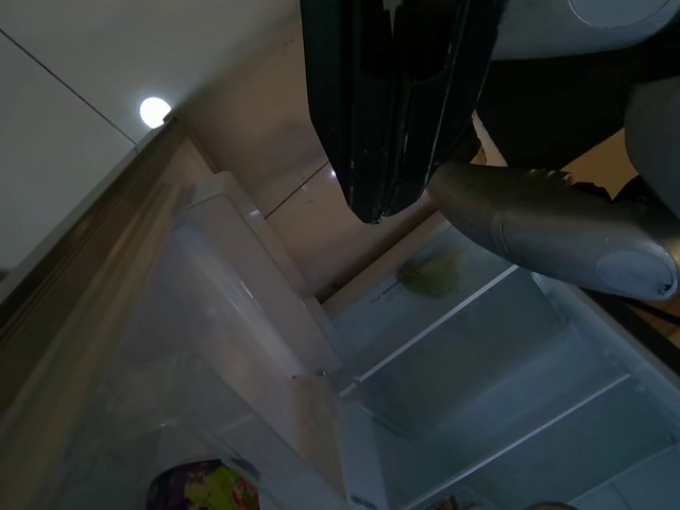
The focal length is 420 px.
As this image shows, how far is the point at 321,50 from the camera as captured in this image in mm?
66

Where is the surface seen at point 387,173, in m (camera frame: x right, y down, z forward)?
(0.010, -0.018, 0.087)

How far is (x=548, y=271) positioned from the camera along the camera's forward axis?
14.22 inches

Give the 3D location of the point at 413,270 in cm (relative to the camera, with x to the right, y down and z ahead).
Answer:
(12.5, 1.4, 70.0)

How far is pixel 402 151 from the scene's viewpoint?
81 millimetres

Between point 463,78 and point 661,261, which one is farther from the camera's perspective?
point 661,261

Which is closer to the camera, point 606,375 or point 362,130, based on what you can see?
point 362,130

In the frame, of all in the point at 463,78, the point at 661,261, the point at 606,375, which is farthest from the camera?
the point at 606,375

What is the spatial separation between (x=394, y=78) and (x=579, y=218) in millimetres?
318

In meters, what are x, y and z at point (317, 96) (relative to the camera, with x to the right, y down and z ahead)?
(-0.004, -0.029, 0.073)

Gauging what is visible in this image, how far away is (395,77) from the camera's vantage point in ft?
0.228

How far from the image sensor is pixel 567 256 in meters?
0.337

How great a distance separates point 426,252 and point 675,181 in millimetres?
436

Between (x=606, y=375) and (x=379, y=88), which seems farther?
(x=606, y=375)

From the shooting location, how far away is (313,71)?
6.9 cm

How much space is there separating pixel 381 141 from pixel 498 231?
334 millimetres

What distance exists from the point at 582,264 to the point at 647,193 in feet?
0.221

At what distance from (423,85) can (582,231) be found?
312 mm

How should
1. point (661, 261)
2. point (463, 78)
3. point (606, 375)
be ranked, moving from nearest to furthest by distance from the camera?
point (463, 78) → point (661, 261) → point (606, 375)

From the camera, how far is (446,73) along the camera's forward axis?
0.069 metres

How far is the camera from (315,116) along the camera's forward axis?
0.076 metres

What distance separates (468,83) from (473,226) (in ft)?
1.182

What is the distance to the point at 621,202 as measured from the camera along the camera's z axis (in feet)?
1.050
